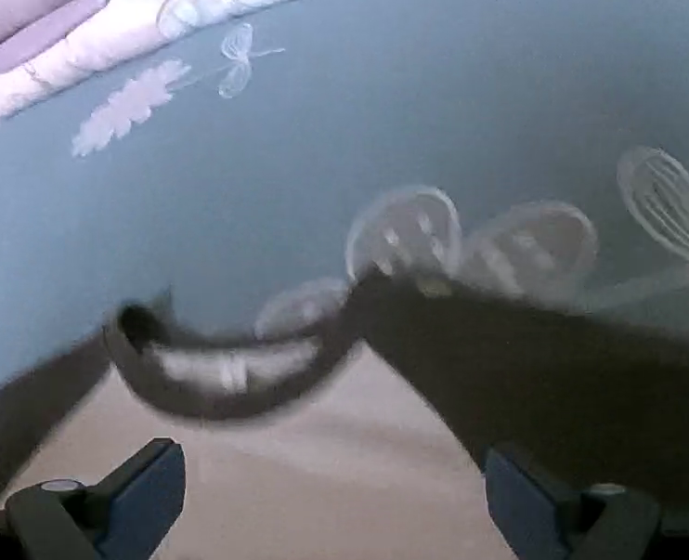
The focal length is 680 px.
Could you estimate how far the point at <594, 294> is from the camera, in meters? Around 0.280 meters
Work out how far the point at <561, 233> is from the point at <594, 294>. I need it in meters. Around 0.042 meters
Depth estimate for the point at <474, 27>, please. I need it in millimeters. Around 457 millimeters
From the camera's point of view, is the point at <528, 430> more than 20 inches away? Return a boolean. False
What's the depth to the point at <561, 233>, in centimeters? Around 31.1 centimeters
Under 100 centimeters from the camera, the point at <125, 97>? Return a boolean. True
